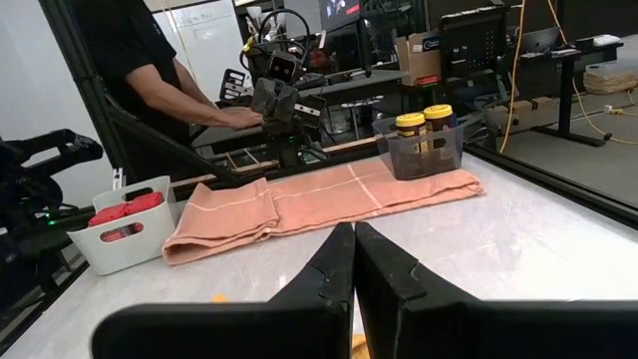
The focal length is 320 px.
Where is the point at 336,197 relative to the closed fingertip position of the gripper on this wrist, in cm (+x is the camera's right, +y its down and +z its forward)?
(1.1, 1.1, 47.8)

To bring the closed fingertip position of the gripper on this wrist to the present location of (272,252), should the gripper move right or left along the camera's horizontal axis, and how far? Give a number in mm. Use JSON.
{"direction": "left", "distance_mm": 85}

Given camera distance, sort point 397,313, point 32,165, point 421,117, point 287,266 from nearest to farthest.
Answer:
1. point 397,313
2. point 287,266
3. point 421,117
4. point 32,165

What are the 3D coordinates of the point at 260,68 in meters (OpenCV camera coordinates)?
(-0.124, -0.219, 0.624)

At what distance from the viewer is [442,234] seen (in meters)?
0.423

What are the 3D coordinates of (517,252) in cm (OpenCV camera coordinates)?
(21.6, 8.0, 36.1)

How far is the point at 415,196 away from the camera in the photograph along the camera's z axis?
52.8cm

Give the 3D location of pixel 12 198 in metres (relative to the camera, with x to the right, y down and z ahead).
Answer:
(-0.692, 0.038, 0.711)

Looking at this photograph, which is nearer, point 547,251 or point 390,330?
point 390,330

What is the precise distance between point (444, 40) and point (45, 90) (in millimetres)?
2929

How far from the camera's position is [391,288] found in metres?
0.065

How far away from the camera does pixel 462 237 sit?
1.343ft

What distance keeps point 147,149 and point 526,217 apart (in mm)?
799

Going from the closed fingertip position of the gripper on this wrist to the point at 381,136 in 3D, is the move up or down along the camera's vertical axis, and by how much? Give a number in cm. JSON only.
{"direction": "up", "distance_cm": 10.8}

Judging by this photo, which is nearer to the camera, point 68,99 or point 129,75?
point 129,75

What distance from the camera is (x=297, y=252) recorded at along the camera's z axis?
45.3cm

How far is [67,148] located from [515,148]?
116.81 inches

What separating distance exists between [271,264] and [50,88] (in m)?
3.000

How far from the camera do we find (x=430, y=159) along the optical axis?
1.910 feet

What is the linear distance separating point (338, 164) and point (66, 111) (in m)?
2.768

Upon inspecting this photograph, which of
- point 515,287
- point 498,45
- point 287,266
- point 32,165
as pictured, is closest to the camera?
point 515,287

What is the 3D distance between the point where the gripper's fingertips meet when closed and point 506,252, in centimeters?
32.8

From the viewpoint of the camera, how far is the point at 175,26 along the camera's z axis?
2.798 m

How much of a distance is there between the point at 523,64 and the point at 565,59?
0.310 m

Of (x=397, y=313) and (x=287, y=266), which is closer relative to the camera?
(x=397, y=313)

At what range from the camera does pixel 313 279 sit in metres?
0.067

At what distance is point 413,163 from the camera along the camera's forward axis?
58.4 cm
